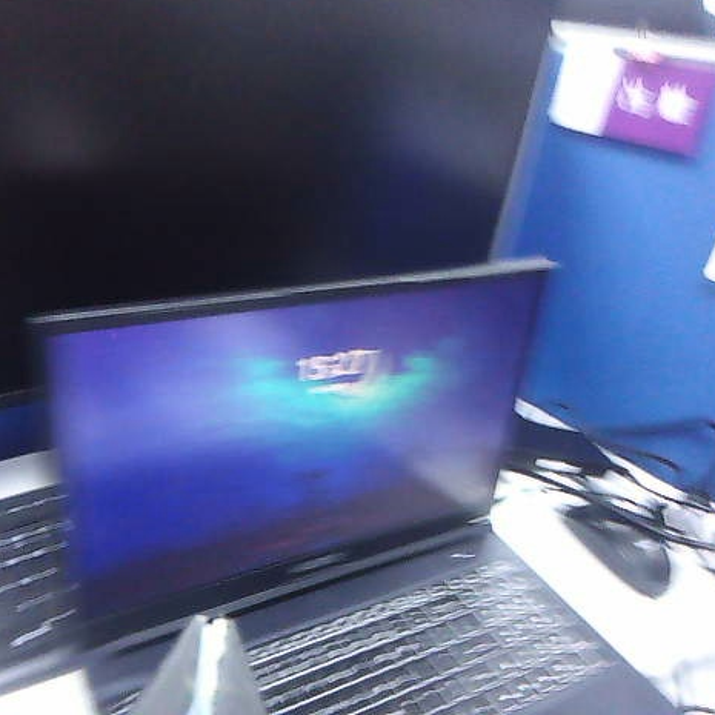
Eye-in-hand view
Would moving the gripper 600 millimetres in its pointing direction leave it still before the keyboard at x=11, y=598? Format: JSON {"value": false}
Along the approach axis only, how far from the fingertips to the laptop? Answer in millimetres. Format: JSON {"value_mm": 296}
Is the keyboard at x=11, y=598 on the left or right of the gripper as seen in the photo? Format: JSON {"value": "left"}
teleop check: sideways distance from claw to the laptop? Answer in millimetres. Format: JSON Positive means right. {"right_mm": 8}
